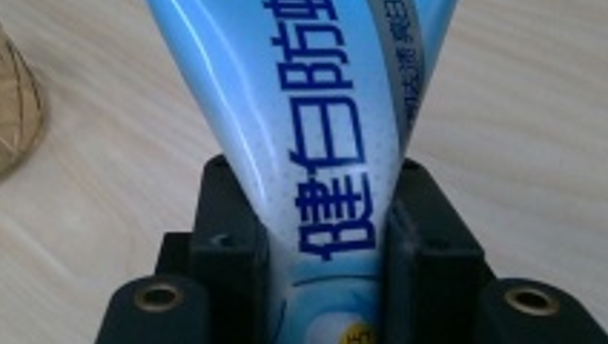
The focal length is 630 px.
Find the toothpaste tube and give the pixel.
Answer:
(316,78)

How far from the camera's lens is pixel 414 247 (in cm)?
7.6

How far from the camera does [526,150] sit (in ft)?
0.775

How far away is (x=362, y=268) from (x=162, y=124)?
19.1cm

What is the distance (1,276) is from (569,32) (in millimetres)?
246

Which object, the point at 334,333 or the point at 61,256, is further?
the point at 61,256

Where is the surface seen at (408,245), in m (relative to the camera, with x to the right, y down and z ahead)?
(0.013, 0.009, 0.078)

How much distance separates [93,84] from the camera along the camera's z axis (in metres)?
0.276

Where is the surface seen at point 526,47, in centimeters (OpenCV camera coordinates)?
(9.0, -5.1, 26.0)

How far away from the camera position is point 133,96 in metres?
0.270

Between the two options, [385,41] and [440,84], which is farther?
[440,84]

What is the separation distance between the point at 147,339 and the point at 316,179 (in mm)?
33

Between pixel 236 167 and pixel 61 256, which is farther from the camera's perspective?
pixel 61 256

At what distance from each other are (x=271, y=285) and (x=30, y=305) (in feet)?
0.572

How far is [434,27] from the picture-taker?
9.5 cm

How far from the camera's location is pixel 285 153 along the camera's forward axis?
0.085m

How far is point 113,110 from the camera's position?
10.51 inches

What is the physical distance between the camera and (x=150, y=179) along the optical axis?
0.810 ft
